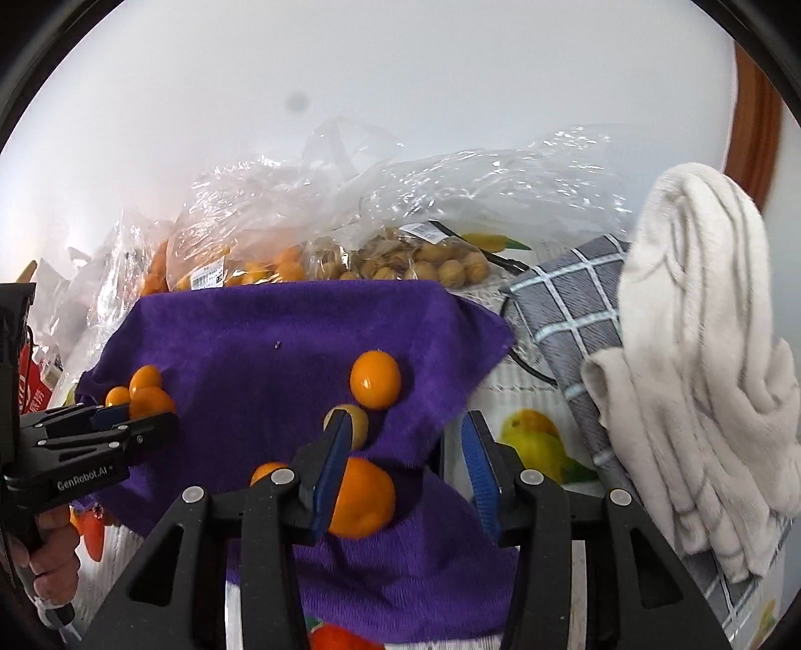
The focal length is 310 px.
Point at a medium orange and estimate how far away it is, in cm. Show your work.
Position in the image: (374, 373)
Endpoints: (375, 350), (375, 409)
Size in the image = 409 - 350 = 59 px
Real size: about 3.6 cm
Depth = focal length * real size / size in the image = 310 * 3.6 / 59 = 18.9 cm
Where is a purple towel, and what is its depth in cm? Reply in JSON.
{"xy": [254, 364], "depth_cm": 22.0}
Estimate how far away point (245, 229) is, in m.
0.267
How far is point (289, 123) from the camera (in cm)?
24.4
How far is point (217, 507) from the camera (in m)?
0.063
